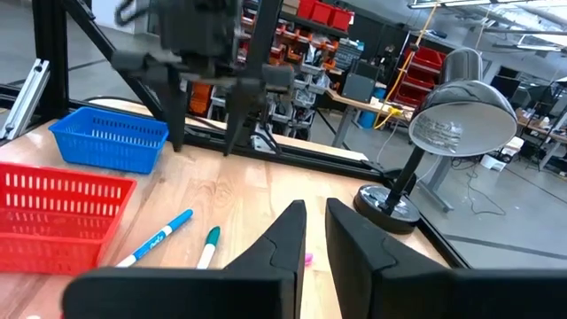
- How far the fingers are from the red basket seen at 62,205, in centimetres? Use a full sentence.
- The Euclidean distance from the gripper fingertips to the red basket seen at 62,205 is 36.0 cm.
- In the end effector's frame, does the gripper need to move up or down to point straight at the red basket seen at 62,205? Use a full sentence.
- In the end effector's frame, the vertical direction toward the red basket seen at 62,205 is down.
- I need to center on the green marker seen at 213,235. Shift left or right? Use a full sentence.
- Relative to the gripper, the green marker seen at 213,235 is on the left.
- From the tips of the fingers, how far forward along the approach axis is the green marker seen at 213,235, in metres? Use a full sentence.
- Looking down the gripper's axis, the fingertips are behind the green marker seen at 213,235 by 0.219 m.
